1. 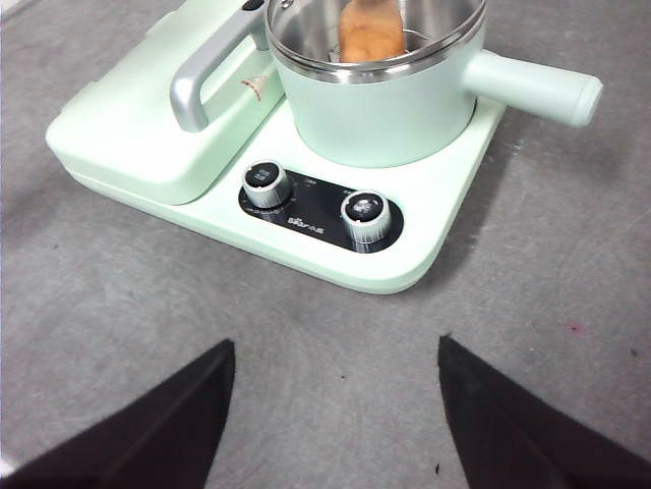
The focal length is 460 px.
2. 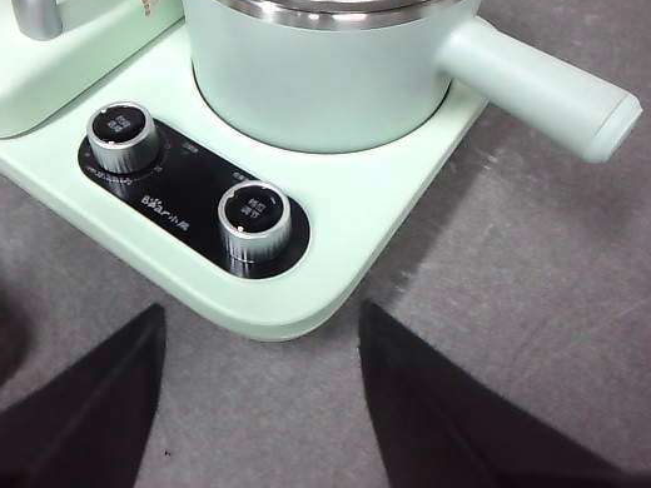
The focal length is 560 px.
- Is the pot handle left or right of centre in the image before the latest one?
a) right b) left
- a
